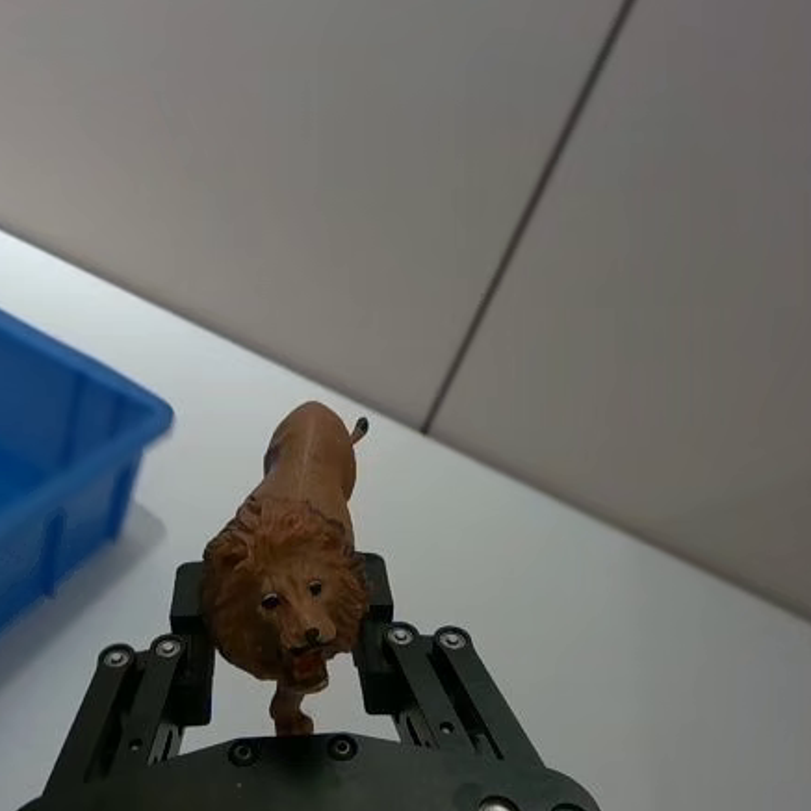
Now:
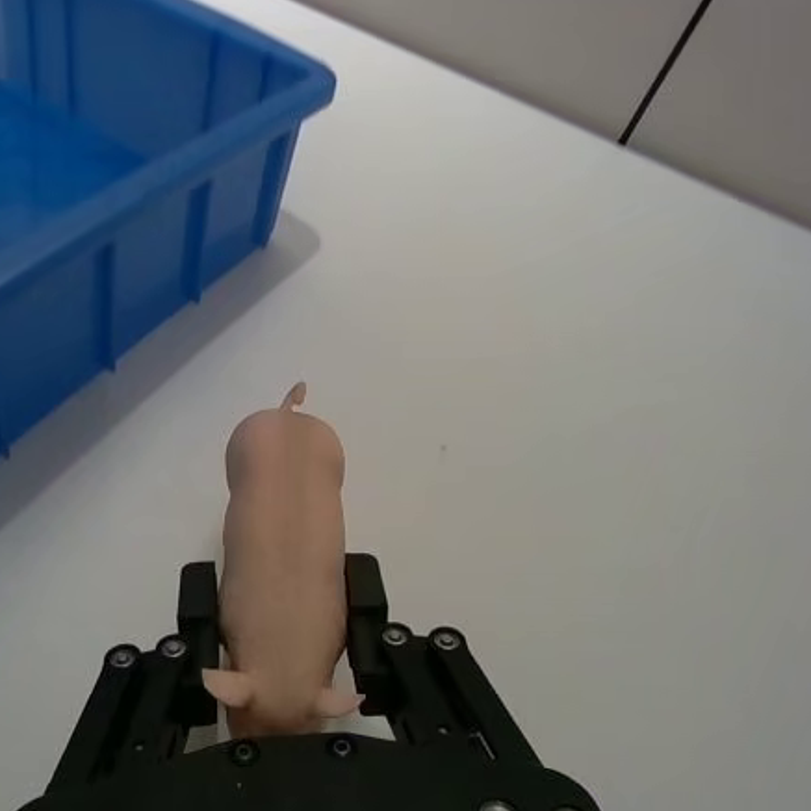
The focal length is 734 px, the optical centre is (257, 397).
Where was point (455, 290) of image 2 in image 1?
hidden
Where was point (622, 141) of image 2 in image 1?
[424, 431]
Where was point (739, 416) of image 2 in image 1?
[511, 681]
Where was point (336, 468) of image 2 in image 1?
hidden
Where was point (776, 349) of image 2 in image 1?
[542, 617]
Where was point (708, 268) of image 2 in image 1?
[489, 544]
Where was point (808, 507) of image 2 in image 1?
[565, 764]
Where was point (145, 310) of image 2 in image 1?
[3, 610]
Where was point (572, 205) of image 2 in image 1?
[381, 490]
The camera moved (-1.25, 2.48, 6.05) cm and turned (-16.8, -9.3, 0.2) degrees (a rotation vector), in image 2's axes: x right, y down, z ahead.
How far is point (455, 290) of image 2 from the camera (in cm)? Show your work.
Same point in image 1: hidden, so can't triangulate
Depth ≈ 31.0 cm
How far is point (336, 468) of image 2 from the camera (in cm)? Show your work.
Same point in image 1: hidden, so can't triangulate
Depth ≈ 17.4 cm
